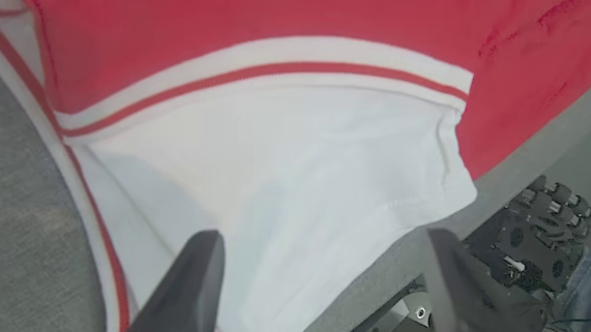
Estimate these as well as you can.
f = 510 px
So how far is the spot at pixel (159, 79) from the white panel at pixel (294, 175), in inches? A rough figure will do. about 2 inches
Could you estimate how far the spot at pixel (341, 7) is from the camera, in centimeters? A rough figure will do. about 19 centimeters
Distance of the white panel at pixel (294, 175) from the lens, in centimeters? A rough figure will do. about 20 centimeters
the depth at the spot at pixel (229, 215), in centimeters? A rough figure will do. about 19 centimeters
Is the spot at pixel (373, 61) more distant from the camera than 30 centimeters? no
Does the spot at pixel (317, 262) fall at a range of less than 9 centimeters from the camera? no
